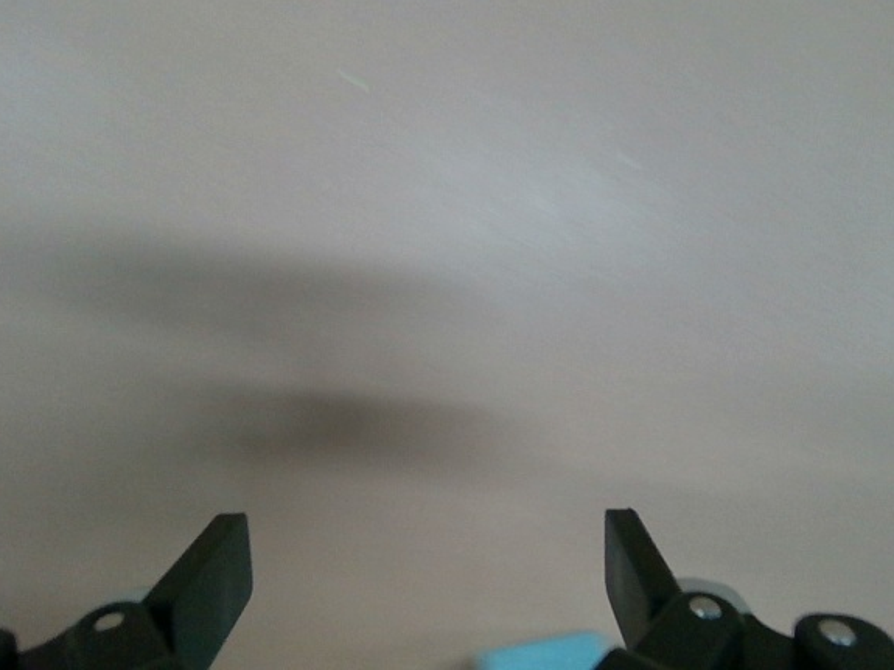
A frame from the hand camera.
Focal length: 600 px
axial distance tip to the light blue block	130 mm.
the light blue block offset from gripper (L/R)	77 mm right.
